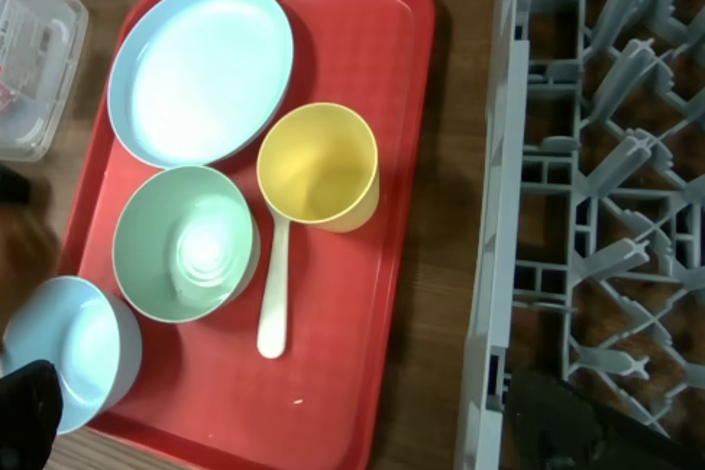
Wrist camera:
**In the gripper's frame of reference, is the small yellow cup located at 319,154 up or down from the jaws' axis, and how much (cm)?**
3.2 cm down

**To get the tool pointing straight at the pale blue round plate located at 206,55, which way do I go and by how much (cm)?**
7.5 cm left, then 2.3 cm up

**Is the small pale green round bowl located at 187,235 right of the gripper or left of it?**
left

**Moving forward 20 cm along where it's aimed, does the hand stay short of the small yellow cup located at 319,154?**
yes

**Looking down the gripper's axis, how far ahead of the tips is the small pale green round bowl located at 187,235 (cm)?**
27.4 cm

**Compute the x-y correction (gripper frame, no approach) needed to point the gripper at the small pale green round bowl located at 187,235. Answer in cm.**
8.1 cm left, then 10.7 cm down

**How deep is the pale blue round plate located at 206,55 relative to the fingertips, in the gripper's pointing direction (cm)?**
38.9 cm

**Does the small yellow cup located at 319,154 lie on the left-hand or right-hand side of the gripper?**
right

